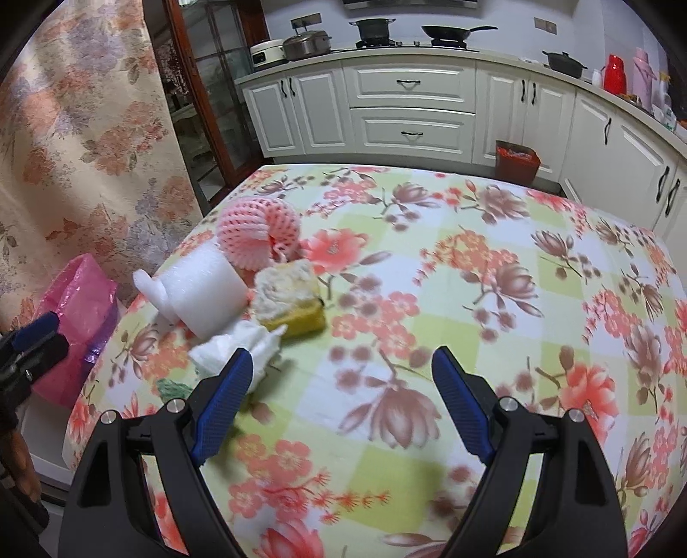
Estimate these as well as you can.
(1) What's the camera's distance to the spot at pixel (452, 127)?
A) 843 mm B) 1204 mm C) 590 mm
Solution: B) 1204 mm
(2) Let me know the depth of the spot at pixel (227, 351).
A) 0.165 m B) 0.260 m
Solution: A) 0.165 m
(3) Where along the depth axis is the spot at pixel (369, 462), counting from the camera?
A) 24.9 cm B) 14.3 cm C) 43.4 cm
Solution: B) 14.3 cm
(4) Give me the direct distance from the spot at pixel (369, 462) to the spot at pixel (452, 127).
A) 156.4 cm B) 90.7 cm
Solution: A) 156.4 cm
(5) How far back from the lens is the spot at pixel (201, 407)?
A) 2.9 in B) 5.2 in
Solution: A) 2.9 in
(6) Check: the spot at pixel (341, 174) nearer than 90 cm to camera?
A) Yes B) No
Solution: A) Yes
